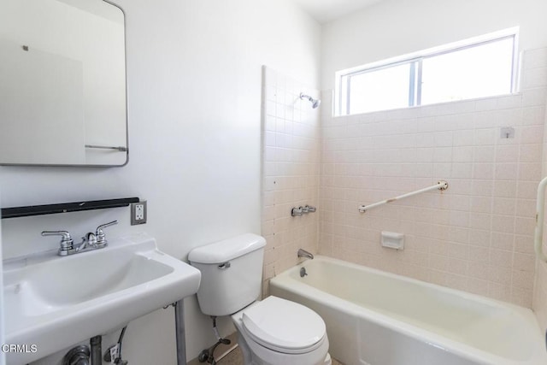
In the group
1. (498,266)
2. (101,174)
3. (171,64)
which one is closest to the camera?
(101,174)

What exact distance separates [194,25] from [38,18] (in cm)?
72

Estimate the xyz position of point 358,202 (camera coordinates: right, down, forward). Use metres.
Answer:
(0.74, 0.17, 2.30)

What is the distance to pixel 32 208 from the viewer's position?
3.13 ft

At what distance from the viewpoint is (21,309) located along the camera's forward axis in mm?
825

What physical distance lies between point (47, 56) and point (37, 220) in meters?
0.65

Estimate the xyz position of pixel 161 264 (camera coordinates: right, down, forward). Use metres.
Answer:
(-0.47, 0.34, 1.11)

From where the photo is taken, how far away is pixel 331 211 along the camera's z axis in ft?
8.11

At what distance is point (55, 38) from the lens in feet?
3.46

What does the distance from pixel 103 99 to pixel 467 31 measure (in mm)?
2280

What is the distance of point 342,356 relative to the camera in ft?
5.43

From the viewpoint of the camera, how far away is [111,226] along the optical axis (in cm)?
123

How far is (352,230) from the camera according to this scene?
92.1 inches

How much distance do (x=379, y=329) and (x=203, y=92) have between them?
5.57ft

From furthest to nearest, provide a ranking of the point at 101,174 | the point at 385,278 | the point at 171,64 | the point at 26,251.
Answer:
1. the point at 385,278
2. the point at 171,64
3. the point at 101,174
4. the point at 26,251

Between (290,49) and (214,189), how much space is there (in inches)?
52.6

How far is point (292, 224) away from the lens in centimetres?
224

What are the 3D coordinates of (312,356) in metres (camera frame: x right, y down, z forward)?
(0.18, 0.81, 1.24)

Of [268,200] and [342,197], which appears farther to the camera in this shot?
[342,197]

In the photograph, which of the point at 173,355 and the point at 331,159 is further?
the point at 331,159

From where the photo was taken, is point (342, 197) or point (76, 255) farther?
point (342, 197)

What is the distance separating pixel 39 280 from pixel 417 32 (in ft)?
8.74

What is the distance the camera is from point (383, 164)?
85.1 inches
